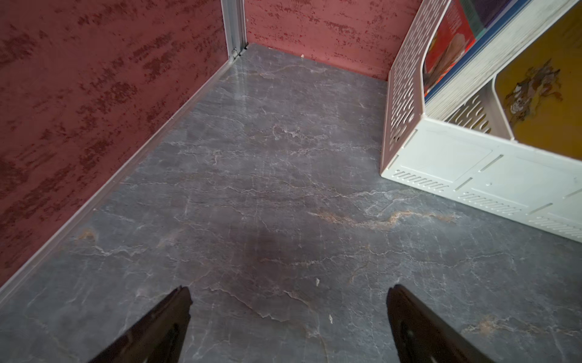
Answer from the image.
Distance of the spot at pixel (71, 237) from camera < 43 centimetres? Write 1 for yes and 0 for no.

1

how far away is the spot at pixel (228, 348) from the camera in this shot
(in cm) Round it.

16 centimetres.

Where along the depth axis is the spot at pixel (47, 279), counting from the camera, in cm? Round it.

17 centimetres.

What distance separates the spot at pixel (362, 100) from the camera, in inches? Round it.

14 inches.

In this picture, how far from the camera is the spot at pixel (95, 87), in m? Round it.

0.23 metres.

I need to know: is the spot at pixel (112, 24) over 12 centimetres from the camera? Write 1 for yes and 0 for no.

1

